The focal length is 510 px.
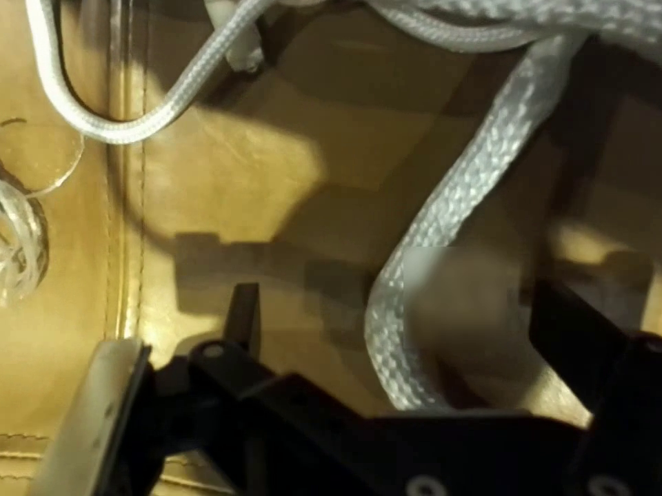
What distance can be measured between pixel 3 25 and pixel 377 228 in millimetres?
123

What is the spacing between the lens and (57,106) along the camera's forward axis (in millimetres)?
145

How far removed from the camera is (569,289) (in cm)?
15.3

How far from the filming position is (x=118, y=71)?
14.5 centimetres

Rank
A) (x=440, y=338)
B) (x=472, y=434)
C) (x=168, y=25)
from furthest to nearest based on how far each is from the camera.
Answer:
(x=440, y=338) → (x=168, y=25) → (x=472, y=434)

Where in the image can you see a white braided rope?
[481,166]

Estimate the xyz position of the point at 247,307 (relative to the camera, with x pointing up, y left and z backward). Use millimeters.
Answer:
(-16, 23, -136)

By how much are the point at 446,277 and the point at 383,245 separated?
0.90 inches

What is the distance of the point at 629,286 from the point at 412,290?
0.228ft

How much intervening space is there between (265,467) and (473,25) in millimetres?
126

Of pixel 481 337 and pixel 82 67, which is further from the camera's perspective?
pixel 481 337

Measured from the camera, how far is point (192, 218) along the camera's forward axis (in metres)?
0.16

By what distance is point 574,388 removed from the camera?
140 millimetres

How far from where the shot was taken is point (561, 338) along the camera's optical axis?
14.7 cm

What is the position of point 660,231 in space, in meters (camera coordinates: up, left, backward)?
(0.005, -0.101, -0.161)

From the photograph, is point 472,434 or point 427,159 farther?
point 427,159

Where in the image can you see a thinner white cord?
[129, 130]

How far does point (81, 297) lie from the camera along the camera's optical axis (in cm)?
16.5

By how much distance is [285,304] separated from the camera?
0.17 m
